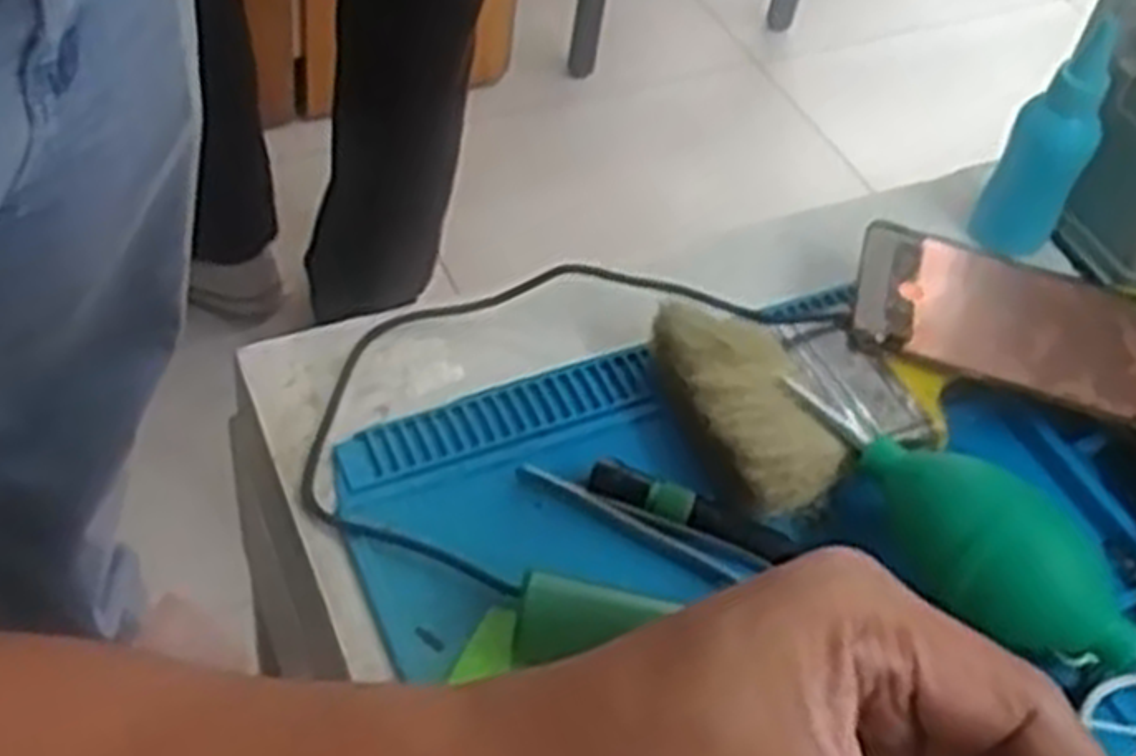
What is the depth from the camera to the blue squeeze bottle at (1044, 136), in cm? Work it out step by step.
Edges: (1113, 16), (994, 254)
True size across the view ≈ 11.8 cm
Size in the image = √((1113 − 994)² + (254 − 16)²) = 266 px
Focal length ≈ 1310 px
Depth = focal length × true size ÷ size in the image = 1310 × 11.8 ÷ 266 = 58.1 cm
